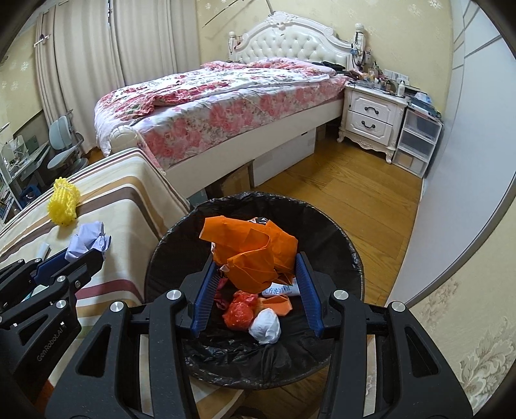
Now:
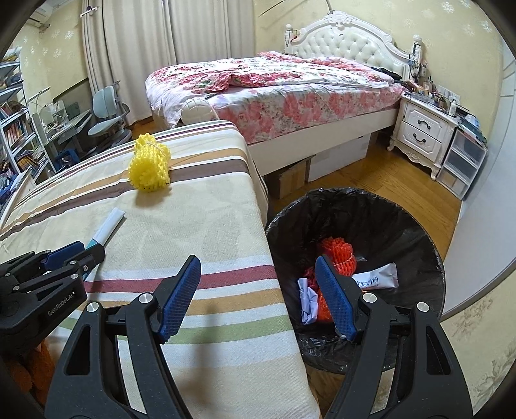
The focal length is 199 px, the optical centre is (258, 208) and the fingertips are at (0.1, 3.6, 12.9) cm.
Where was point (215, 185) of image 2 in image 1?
[104, 214]
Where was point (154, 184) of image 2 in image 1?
[65, 219]
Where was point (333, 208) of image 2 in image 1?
[232, 216]
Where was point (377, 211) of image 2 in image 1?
[281, 211]
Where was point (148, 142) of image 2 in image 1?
[60, 185]
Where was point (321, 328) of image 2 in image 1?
[240, 334]
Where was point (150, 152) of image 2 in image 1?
[59, 194]
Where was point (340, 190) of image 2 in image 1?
[235, 197]
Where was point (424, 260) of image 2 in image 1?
[340, 258]
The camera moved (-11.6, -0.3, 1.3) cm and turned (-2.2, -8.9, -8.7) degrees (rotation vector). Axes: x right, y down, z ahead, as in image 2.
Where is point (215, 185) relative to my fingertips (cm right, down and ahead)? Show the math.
Match in image 1: (104, 214)
Lens distortion: too large to triangulate
Estimated depth ≈ 21.4 cm
Right of the camera ≈ -4.8 cm
Down from the camera ≈ -2.5 cm
Offset = (right, down, depth) - fingertips = (-4.8, -2.5, 21.4) - (0.1, 3.6, 12.9) = (-4.9, -6.1, 8.5) cm
Between the fingers? no
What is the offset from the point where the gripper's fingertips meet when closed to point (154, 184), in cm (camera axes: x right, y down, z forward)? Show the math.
Match in image 1: (65, 219)
Lens distortion: too large to triangulate
Estimated depth ≈ 19.9 cm
Right of the camera ≈ -11.6 cm
Down from the camera ≈ -2.7 cm
Offset = (right, down, depth) - fingertips = (-11.6, -2.7, 19.9) - (0.1, 3.6, 12.9) = (-11.7, -6.3, 7.0) cm
Between the fingers? no
